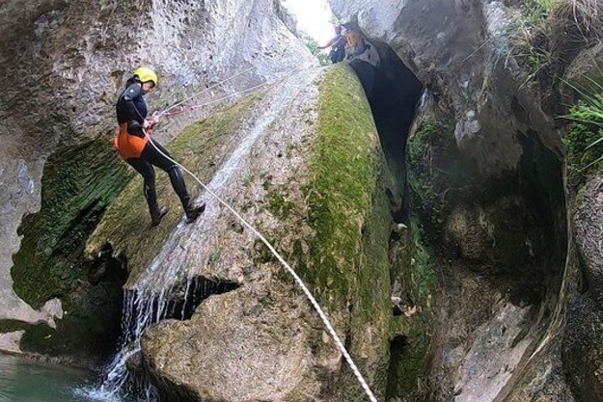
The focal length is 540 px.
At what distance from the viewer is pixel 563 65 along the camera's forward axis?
530 centimetres

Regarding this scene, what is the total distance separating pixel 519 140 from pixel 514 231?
4.03ft

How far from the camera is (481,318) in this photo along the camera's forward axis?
7.08 m

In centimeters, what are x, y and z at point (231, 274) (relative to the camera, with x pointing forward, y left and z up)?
(627, 81, -85)

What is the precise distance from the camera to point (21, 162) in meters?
8.29

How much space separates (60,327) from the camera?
7846mm

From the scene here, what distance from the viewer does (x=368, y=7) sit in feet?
39.2

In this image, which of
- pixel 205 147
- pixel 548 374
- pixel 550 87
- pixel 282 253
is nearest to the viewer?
pixel 548 374

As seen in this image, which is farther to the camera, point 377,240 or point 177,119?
point 177,119

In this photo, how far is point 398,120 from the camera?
1199cm

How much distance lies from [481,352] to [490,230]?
1.85m

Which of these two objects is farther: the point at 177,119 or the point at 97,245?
the point at 177,119

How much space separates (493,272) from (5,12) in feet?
24.9

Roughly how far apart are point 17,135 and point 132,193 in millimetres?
1835

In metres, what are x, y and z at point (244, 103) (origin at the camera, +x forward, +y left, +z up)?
(10.65, 1.10, 1.89)

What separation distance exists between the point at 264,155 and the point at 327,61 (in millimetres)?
10949

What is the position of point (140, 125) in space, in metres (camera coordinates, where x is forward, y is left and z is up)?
(7.27, 2.13, 0.99)

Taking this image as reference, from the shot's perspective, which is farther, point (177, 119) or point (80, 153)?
point (177, 119)

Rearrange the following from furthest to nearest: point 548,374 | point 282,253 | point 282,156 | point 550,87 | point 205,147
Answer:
1. point 205,147
2. point 282,156
3. point 282,253
4. point 550,87
5. point 548,374

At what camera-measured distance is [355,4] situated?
12.9 meters

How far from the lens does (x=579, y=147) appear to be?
4.76m

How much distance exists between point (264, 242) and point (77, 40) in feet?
15.6

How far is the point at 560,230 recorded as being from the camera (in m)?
6.17
